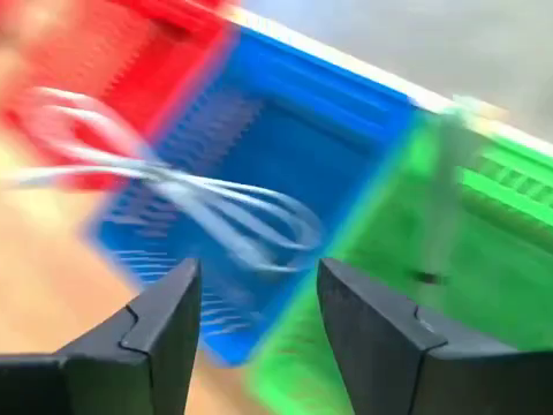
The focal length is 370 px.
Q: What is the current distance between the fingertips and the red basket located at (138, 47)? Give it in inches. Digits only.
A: 10.7
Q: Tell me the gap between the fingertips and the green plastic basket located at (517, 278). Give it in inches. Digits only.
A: 6.3
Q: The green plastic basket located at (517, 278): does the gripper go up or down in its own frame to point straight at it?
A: down
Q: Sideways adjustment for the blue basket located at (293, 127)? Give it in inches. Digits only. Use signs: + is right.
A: 1.2
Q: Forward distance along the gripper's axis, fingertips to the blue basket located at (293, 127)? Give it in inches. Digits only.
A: 6.1
